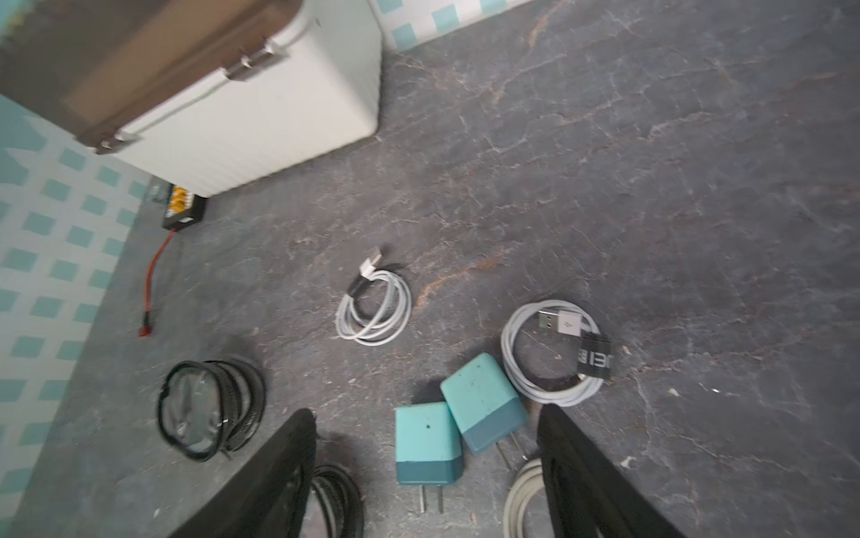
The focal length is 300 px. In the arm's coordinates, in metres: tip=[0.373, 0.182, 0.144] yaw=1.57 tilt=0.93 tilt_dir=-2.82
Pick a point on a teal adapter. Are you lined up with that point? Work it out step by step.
Teal adapter: pixel (482, 398)
Where the gripper would land, going straight down: (493, 416)
Error right in the image ≈ -0.006 m
Error up in the image ≈ 0.010 m
Image right, in the arm's axes = (cos(yaw), sin(yaw)) = (cos(1.57), sin(1.57)) = (0.001, 1.000)
Image up, in the arm's axes = (-sin(yaw), cos(yaw)) = (-1.000, 0.001)
Move = error right × image right + error up × image up = -0.006 × (0.001, 1.000) + 0.010 × (-1.000, 0.001) = (-0.010, -0.006) m
Target = tip + move = (0.373, 0.182) + (-0.010, -0.006) = (0.363, 0.176) m
Length of the move = √((-0.010)² + (-0.006)²) = 0.012 m
Lined up (within 0.02 m)? 0.012 < 0.02, so yes
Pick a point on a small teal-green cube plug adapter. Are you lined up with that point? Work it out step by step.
Small teal-green cube plug adapter: pixel (428, 447)
Where the gripper would land, going straight down: (493, 416)
Error right in the image ≈ -0.045 m
Error up in the image ≈ -0.018 m
Image right, in the arm's axes = (cos(yaw), sin(yaw)) = (cos(1.57), sin(1.57)) = (0.001, 1.000)
Image up, in the arm's axes = (-sin(yaw), cos(yaw)) = (-1.000, 0.001)
Move = error right × image right + error up × image up = -0.045 × (0.001, 1.000) + (-0.018) × (-1.000, 0.001) = (0.018, -0.045) m
Target = tip + move = (0.373, 0.182) + (0.018, -0.045) = (0.391, 0.137) m
Length of the move = √(0.018² + (-0.045)²) = 0.048 m
Lined up (within 0.02 m)? 0.048 ≥ 0.02, so no
